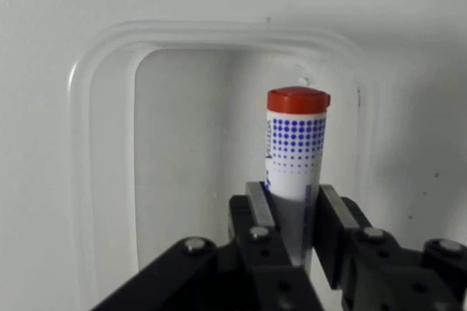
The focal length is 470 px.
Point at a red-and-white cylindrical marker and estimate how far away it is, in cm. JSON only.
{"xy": [297, 103], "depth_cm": 14.9}
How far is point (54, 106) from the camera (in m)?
0.22
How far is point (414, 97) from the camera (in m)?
0.22
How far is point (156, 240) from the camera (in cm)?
24.8
